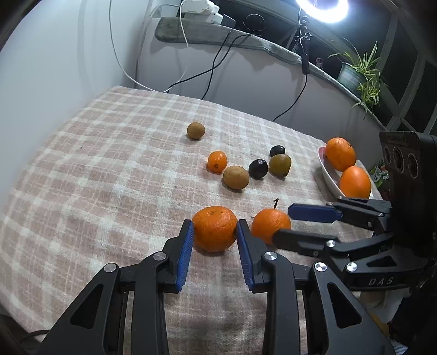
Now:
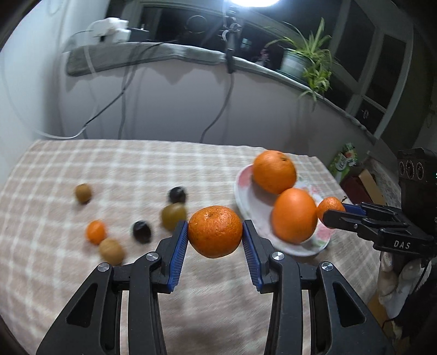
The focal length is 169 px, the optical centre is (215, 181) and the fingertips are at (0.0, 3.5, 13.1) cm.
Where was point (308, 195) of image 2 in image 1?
[365, 173]
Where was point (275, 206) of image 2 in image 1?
[343, 175]
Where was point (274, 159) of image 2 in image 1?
[343, 143]
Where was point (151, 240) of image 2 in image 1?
[263, 179]
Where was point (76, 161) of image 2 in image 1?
[176, 108]
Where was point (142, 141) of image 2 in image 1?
[235, 110]
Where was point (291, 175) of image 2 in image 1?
[353, 157]
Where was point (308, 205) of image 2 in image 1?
[365, 178]
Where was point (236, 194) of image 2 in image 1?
[320, 160]
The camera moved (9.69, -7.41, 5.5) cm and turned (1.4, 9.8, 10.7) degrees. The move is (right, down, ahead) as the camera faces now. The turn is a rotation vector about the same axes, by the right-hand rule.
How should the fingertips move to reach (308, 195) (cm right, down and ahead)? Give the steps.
Match in image 1: (365, 173)
Lens distortion: too large to triangulate
Depth by eye ≈ 20.2 cm
Right of the camera ≈ 12.6 cm
Down from the camera ≈ 1.8 cm
From the fingertips = (right, down, depth) - fingertips = (12.6, 1.8, 20.2) - (0.0, 3.5, 13.1) = (12.6, -1.7, 7.1) cm
If I closed now, would that point be between the fingertips? no
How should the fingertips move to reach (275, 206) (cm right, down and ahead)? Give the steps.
Match in image 1: (343, 175)
Lens distortion: too large to triangulate
Depth by eye ≈ 21.4 cm
Right of the camera ≈ 8.1 cm
Down from the camera ≈ 3.3 cm
From the fingertips = (right, down, depth) - fingertips = (8.1, 3.3, 21.4) - (0.0, 3.5, 13.1) = (8.1, -0.2, 8.3) cm
If I closed now, would that point be between the fingertips? no
